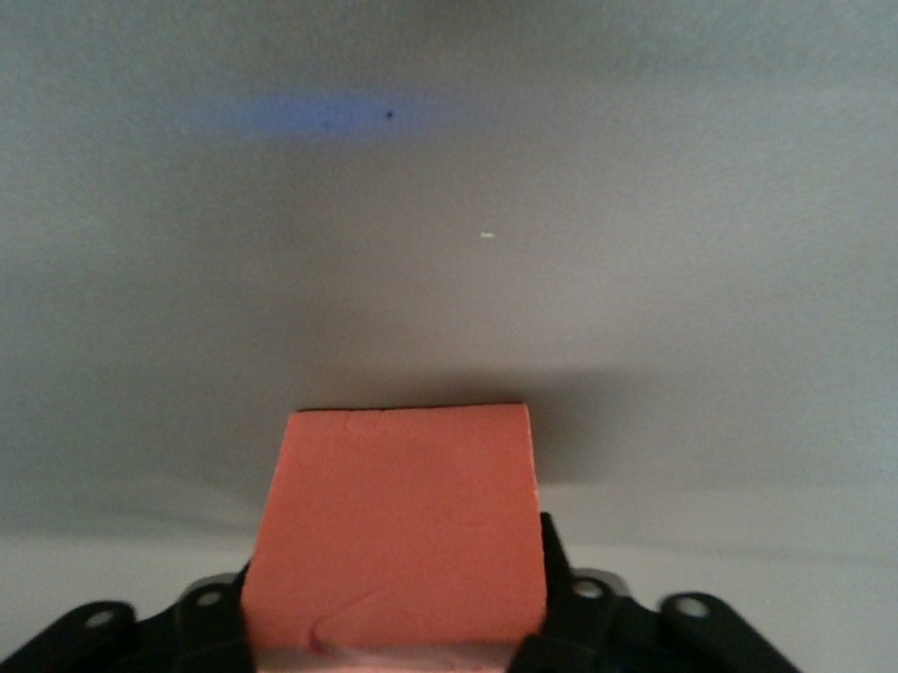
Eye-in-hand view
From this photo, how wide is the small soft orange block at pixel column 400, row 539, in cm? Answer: It's about 6.4 cm across.
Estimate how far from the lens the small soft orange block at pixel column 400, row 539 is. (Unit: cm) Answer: Somewhere near 12.1 cm.
